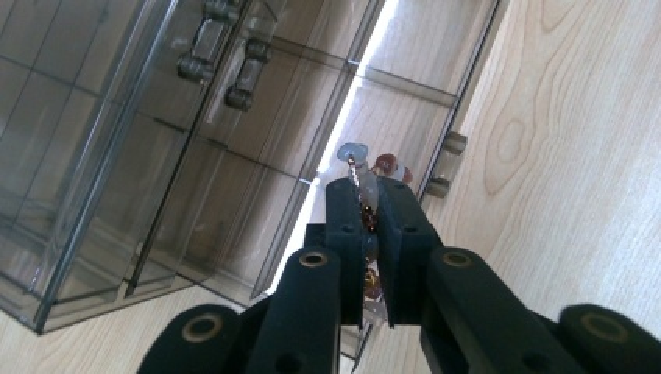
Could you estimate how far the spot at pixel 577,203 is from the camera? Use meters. 0.178 m
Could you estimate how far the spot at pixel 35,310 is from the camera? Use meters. 0.114 m
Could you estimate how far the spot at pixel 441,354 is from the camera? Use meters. 0.067 m
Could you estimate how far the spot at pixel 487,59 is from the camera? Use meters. 0.194 m
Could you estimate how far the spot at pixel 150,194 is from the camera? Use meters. 0.138 m
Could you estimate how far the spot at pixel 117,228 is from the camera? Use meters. 0.129 m
